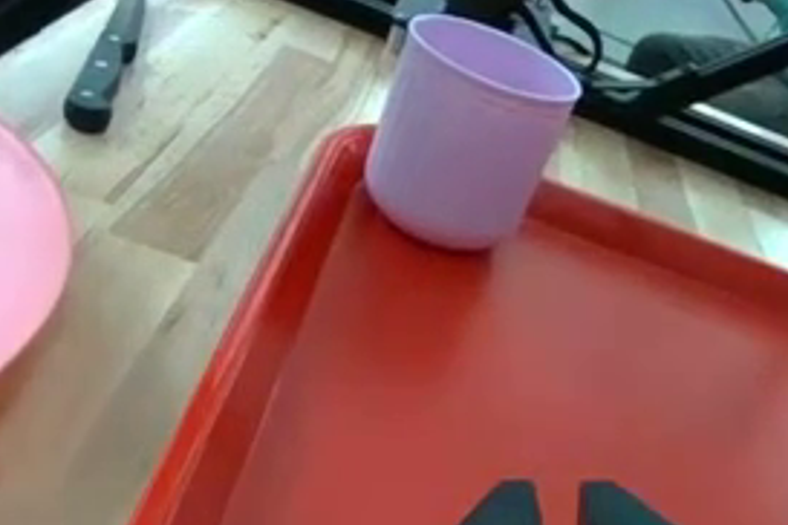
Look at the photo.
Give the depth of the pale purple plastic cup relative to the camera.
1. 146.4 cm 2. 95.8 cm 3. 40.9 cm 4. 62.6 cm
3. 40.9 cm
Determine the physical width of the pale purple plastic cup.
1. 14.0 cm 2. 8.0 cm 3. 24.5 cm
2. 8.0 cm
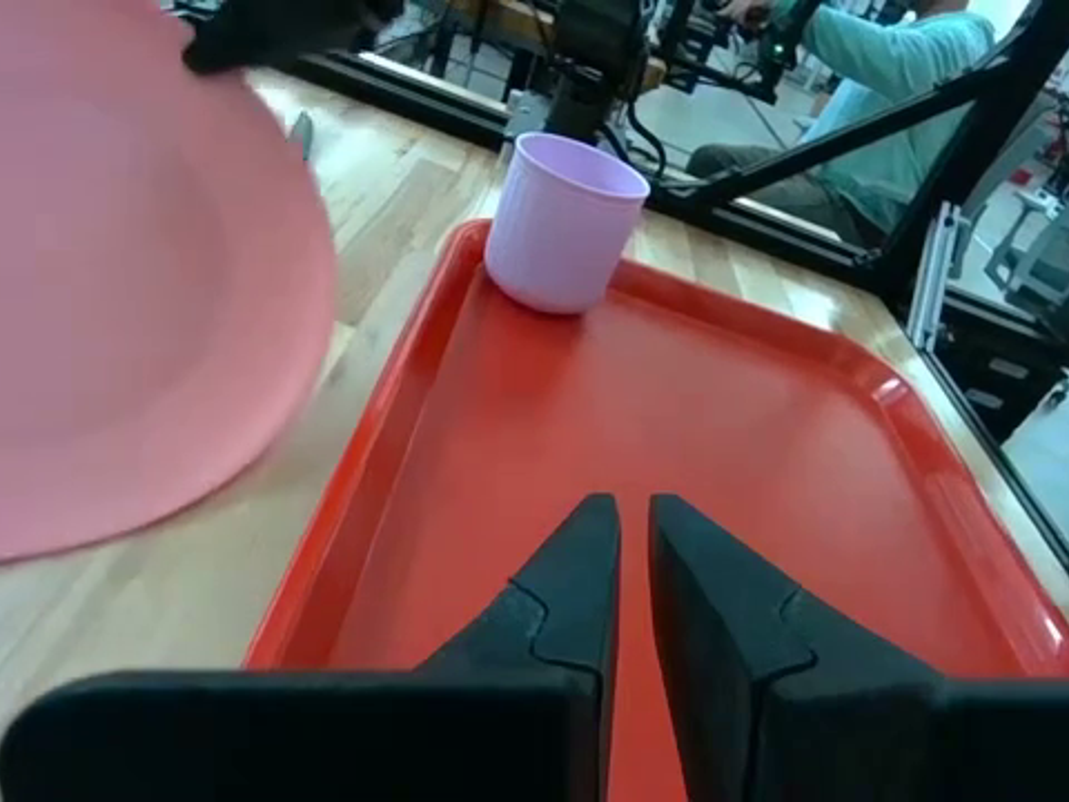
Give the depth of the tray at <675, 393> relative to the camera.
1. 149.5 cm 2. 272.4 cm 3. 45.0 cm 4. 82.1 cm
3. 45.0 cm
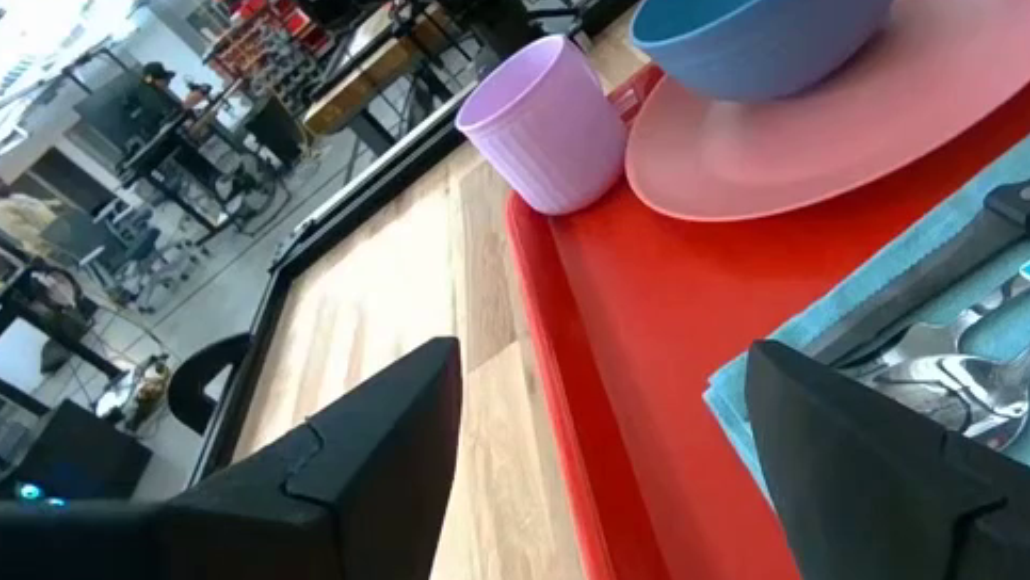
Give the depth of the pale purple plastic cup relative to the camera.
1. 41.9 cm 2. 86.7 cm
1. 41.9 cm
